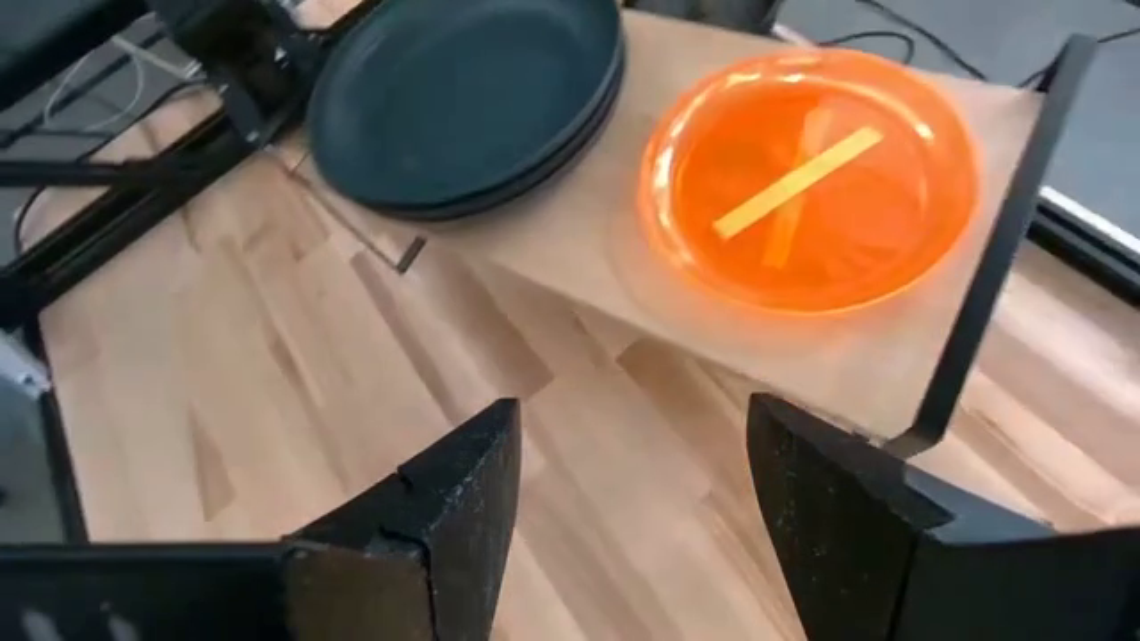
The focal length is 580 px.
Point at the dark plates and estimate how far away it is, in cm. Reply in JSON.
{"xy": [474, 89], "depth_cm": 35.2}
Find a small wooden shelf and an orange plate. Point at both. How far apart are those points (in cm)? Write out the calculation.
Small wooden shelf: at (588, 292), depth ≈ 30.4 cm
Orange plate: at (811, 170), depth ≈ 29.7 cm
Offset in the image plane ≈ 13.1 cm
Depth offset = 30.4 − 29.7 = 0.7 cm
Distance = √(offset in the image plane² + depth offset²) = √(13.1² + 0.7²) = 13.1 cm
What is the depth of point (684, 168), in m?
0.315
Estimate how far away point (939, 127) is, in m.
0.282
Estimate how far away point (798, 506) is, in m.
0.084
